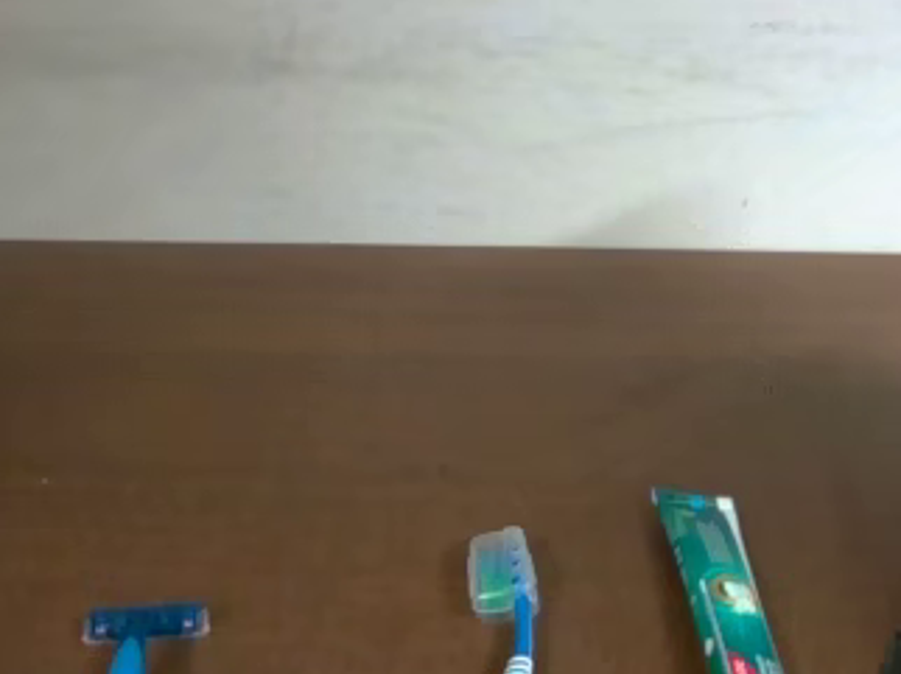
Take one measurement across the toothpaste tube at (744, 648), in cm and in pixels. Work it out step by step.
True size ≈ 2.3 cm
Endpoints: (707, 660), (771, 640)
Size in pixels = sqrt((771 - 707)^2 + (660 - 640)^2) = 67 px
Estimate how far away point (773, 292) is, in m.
0.562
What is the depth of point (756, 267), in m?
0.595
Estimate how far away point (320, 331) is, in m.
0.526
